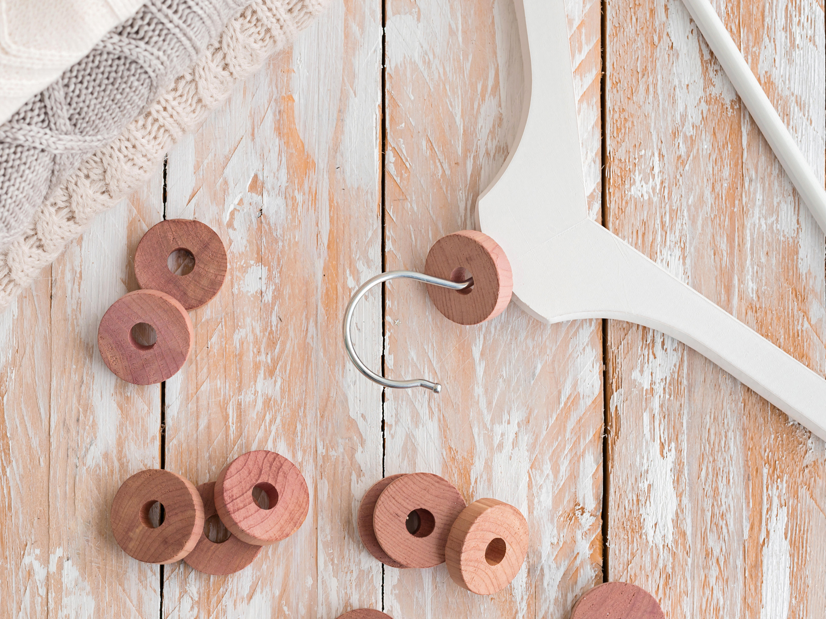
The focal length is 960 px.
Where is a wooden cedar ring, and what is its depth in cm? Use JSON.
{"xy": [412, 501], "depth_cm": 35.1}
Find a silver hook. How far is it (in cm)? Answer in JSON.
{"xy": [352, 309], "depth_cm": 33.0}
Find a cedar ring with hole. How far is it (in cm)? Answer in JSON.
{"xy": [606, 614], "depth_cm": 36.0}
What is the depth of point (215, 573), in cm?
35.6
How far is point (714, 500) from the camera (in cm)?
37.2
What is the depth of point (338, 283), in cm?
36.4
